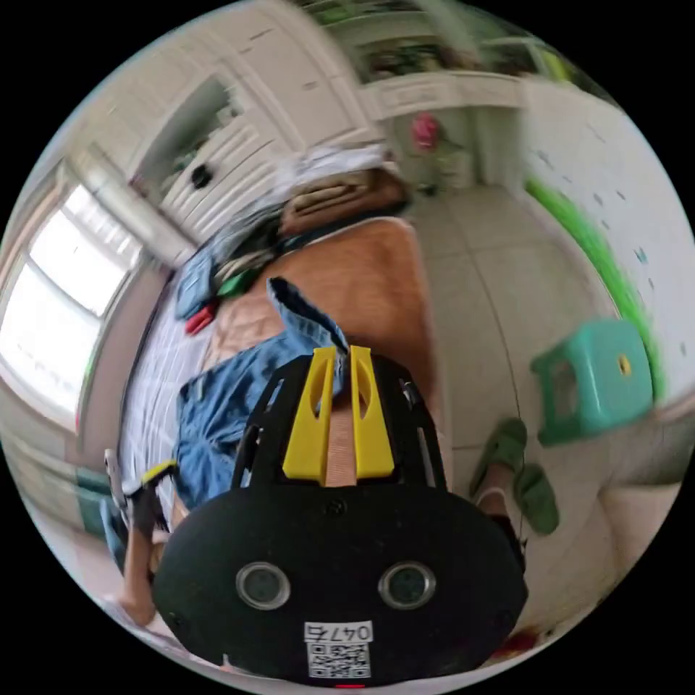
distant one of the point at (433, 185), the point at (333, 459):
the point at (433, 185)
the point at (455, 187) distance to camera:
118.8cm
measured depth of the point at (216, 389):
45.1cm
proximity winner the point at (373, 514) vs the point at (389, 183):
the point at (373, 514)
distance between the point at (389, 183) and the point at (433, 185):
137.6cm
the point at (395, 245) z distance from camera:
41.3cm
